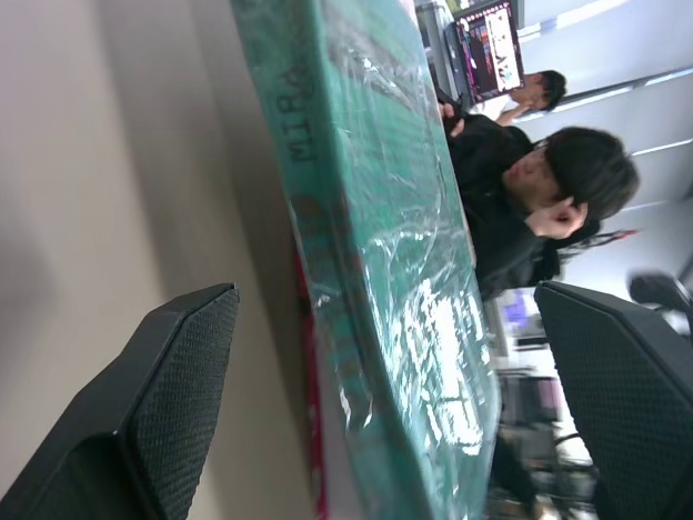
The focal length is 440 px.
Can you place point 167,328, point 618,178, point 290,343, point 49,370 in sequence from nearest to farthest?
point 167,328 < point 49,370 < point 290,343 < point 618,178

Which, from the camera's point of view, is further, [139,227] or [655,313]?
[139,227]

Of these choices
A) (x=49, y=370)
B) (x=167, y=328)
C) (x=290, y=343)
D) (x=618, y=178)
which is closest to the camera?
(x=167, y=328)

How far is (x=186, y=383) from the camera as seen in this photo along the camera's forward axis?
72 millimetres

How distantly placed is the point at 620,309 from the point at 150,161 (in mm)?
131

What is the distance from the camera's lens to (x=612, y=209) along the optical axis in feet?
3.113

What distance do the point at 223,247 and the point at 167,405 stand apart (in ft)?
0.326

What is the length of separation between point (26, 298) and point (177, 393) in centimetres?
5.3

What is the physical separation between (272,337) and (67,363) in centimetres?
8.5

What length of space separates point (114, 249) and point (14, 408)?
0.045 meters

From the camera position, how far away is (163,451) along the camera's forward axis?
0.064 m

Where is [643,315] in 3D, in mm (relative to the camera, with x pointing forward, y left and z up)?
(74, -51, -9)

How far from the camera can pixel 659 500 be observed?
0.207 feet

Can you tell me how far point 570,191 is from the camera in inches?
37.32

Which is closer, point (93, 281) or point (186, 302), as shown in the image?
point (186, 302)

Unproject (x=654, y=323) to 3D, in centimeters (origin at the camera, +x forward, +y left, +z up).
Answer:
(7.2, -5.1, -1.1)

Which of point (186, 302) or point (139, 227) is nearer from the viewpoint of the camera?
point (186, 302)

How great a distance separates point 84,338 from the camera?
10.5 cm

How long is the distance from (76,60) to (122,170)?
31 millimetres

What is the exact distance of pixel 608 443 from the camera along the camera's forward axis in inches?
2.95

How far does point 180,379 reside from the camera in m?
0.069

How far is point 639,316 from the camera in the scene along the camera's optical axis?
7.3cm

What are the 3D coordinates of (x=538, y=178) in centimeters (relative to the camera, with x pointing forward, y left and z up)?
(95.8, -42.1, 18.0)
